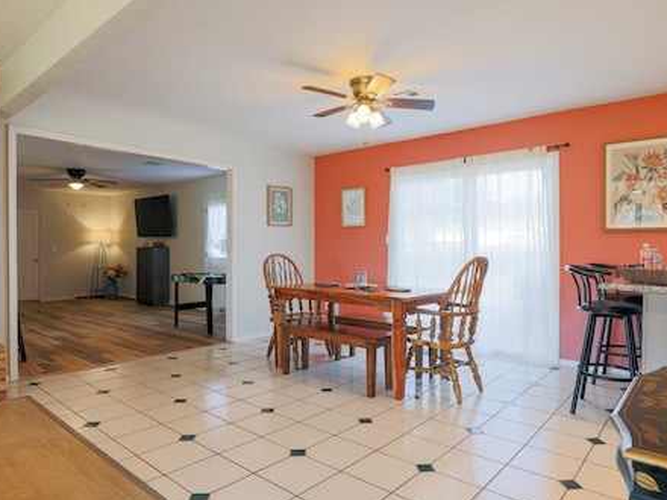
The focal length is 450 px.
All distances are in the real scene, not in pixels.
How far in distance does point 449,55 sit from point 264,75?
4.41ft

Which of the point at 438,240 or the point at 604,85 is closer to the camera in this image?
the point at 604,85

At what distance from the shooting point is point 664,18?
8.14 ft

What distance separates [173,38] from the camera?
2781mm

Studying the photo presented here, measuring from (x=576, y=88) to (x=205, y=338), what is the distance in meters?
4.70

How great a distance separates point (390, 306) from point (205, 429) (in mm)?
1515

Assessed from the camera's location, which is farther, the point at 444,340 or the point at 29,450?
the point at 444,340

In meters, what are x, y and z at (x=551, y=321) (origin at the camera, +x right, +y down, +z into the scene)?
(2.06, 0.68, 4.21)

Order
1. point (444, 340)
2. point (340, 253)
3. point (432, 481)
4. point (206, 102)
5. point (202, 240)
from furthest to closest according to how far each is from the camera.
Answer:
point (202, 240) > point (340, 253) > point (206, 102) > point (444, 340) > point (432, 481)

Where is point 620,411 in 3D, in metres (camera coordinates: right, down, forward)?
(0.69, 0.39, 1.07)

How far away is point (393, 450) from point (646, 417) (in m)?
1.66

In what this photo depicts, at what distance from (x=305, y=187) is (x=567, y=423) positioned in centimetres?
435

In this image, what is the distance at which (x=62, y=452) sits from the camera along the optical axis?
248 centimetres

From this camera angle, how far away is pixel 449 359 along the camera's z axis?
10.8ft

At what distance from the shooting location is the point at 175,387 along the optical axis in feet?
11.9

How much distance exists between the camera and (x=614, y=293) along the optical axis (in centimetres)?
350

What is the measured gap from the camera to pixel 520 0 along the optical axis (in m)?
2.31

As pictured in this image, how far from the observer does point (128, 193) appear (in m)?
9.77

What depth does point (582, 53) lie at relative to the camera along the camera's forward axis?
2.94m

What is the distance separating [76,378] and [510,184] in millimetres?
4368

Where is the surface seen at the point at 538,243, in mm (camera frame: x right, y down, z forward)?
(1970, -64, 4266)

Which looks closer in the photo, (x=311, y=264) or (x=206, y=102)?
(x=206, y=102)

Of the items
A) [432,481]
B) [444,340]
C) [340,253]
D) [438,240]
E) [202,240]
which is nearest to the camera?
[432,481]
